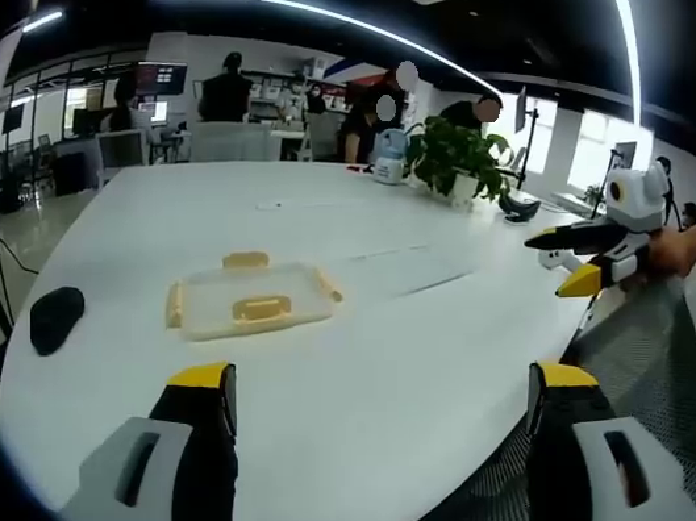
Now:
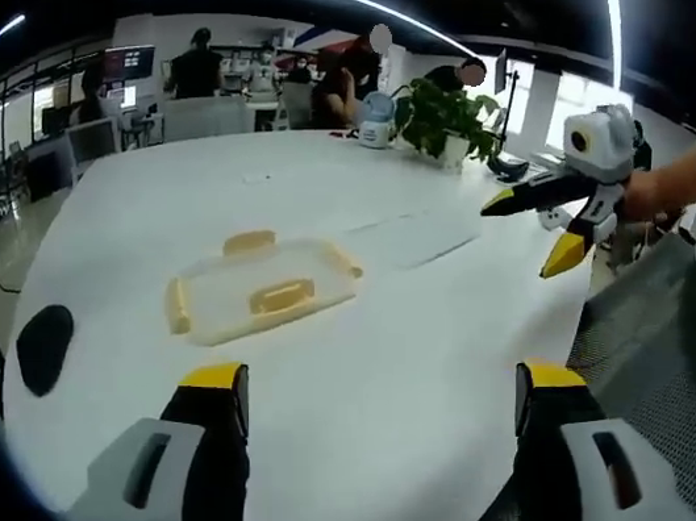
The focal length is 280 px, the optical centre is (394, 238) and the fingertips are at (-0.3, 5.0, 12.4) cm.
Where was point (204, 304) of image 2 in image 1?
[197, 307]
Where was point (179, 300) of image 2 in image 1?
[177, 301]
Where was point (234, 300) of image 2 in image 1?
[223, 307]
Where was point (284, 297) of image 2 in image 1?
[263, 309]
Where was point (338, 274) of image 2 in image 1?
[320, 296]
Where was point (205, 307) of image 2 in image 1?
[198, 309]
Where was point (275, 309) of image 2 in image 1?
[255, 319]
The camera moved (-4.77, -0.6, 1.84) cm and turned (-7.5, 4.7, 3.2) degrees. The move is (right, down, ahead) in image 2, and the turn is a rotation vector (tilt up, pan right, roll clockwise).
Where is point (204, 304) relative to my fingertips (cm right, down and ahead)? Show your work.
Match in image 1: (197, 307)
Lens distortion: too large to triangulate
Estimated depth ≈ 21.1 cm
Right of the camera ≈ -17.7 cm
Down from the camera ≈ 6.2 cm
From the fingertips = (right, down, depth) - fingertips = (-17.7, 6.2, 21.1) - (-0.3, 5.0, 12.4) = (-17.4, 1.2, 8.7) cm
Would closing now pinch that exact spot? no
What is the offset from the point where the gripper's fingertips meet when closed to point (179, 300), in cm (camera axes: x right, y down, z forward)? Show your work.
Match in image 1: (177, 301)
Lens distortion: too large to triangulate
Estimated depth ≈ 18.6 cm
Right of the camera ≈ -18.7 cm
Down from the camera ≈ 5.5 cm
From the fingertips = (right, down, depth) - fingertips = (-18.7, 5.5, 18.6) - (-0.3, 5.0, 12.4) = (-18.4, 0.5, 6.2) cm
Would closing now pinch that exact spot? no
